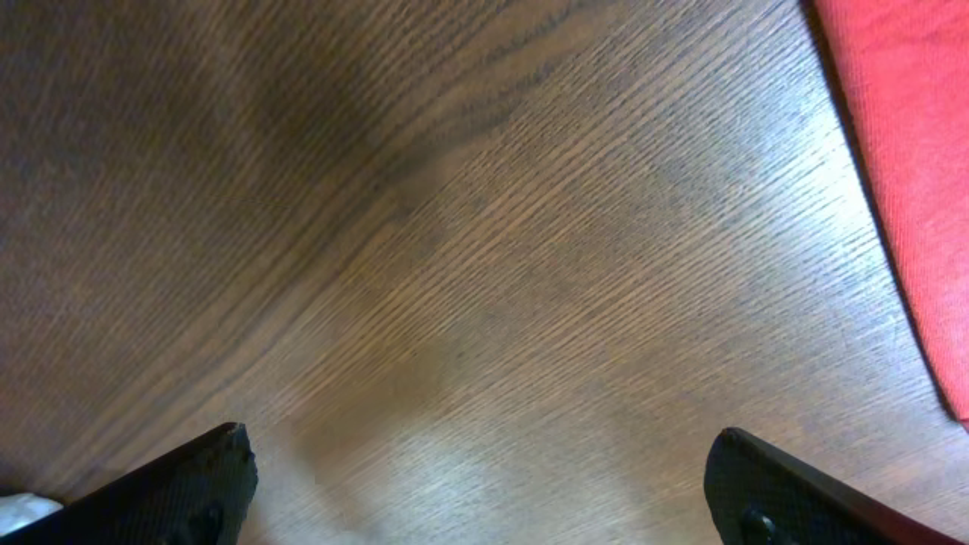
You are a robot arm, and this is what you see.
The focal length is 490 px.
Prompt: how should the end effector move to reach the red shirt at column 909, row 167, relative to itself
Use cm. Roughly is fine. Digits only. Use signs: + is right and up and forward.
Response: 12, 4, 7

